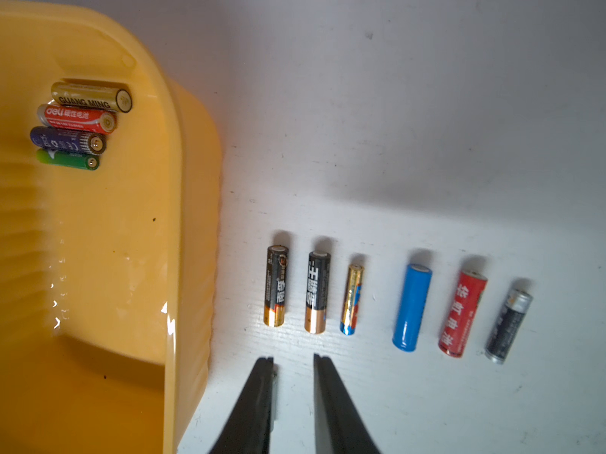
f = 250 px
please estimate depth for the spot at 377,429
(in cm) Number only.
18.4
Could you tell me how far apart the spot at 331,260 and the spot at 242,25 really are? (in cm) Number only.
14.3
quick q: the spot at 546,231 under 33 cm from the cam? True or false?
true
